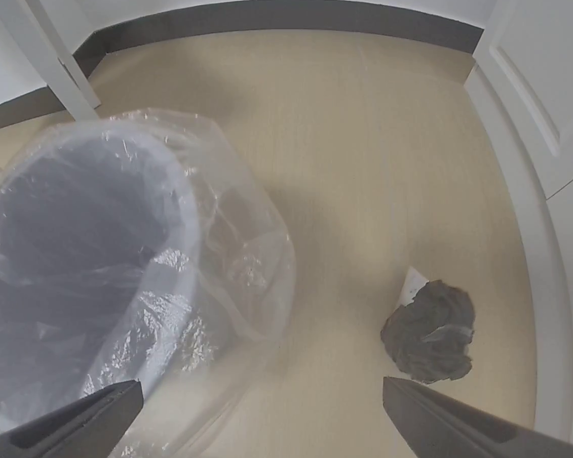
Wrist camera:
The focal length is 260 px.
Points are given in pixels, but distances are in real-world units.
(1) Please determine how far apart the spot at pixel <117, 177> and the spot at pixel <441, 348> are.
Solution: Around 31.5 cm
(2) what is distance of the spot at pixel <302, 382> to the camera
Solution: Around 30.3 cm
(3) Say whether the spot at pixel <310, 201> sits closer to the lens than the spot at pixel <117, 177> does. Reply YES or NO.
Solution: NO
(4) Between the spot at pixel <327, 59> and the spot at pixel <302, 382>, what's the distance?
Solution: Around 68.2 cm
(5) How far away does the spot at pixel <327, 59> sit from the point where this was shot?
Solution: Around 59.2 cm
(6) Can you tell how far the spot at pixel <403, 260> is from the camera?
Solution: Around 37.5 cm
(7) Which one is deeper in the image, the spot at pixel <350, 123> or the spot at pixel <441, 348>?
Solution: The spot at pixel <350, 123>
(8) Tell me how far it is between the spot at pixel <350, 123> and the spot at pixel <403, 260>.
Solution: Around 28.0 cm
